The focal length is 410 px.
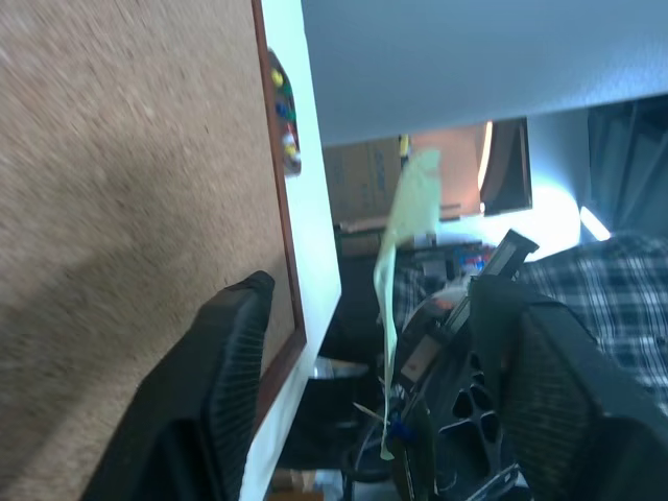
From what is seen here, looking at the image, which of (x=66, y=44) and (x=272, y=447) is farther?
(x=272, y=447)

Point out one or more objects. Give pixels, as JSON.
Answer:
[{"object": "note", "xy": [414, 200]}]

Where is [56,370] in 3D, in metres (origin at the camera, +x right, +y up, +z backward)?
(-0.059, -0.025, -0.087)

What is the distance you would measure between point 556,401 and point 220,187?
157mm

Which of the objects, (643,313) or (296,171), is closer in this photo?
(296,171)

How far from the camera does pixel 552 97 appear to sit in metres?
0.850

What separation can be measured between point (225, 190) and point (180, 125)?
4.2cm

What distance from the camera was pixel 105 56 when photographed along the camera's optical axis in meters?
0.114

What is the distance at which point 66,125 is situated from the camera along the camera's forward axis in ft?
0.319

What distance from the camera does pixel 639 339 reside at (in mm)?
681

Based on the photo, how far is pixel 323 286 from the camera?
56.9 centimetres

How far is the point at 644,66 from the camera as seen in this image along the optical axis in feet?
2.643

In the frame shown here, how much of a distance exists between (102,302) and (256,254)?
12.3cm

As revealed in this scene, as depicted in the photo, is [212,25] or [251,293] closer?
[251,293]

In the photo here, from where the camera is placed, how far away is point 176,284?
0.454 feet

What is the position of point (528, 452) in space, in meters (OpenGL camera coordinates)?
(0.035, -0.036, -0.074)

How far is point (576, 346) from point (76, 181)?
0.112 meters

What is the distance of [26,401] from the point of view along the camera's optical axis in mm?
79
